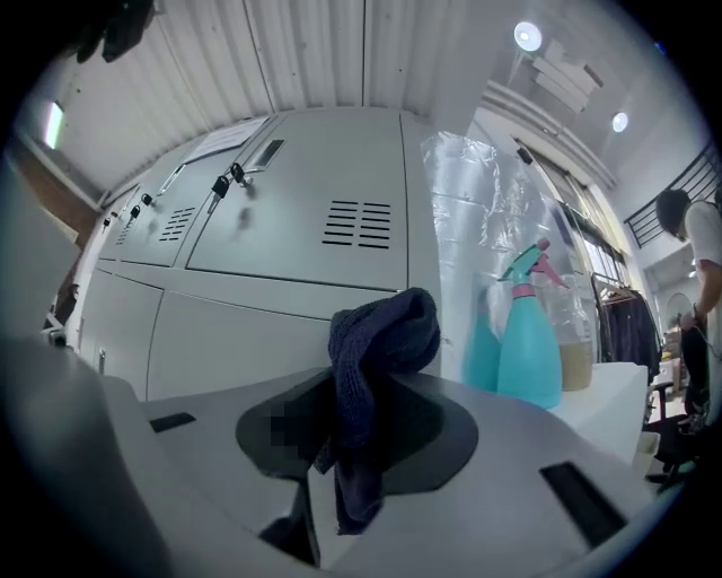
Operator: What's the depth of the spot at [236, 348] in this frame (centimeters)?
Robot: about 13.0 cm
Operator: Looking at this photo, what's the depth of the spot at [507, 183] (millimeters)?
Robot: about 327 mm
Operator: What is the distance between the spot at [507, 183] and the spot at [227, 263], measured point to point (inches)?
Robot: about 24.1 in
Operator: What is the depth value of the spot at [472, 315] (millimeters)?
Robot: about 224 mm
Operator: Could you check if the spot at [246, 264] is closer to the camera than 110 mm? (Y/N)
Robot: N
